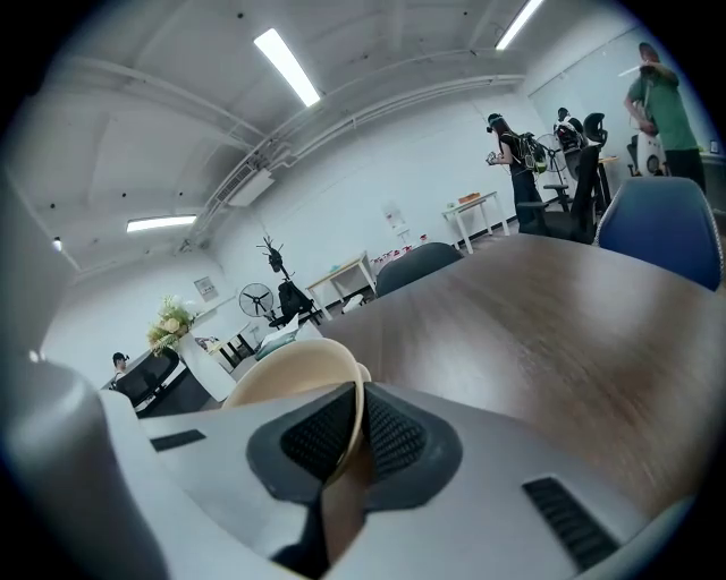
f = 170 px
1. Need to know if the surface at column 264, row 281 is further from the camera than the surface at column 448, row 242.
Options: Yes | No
Yes
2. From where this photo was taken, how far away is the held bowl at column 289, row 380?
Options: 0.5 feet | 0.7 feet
0.5 feet
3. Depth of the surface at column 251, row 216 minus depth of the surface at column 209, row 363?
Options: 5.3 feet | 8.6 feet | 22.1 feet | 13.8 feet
8.6 feet
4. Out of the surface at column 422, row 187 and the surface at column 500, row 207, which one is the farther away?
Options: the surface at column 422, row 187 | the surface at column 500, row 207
the surface at column 422, row 187
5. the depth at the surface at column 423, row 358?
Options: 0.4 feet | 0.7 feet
0.7 feet
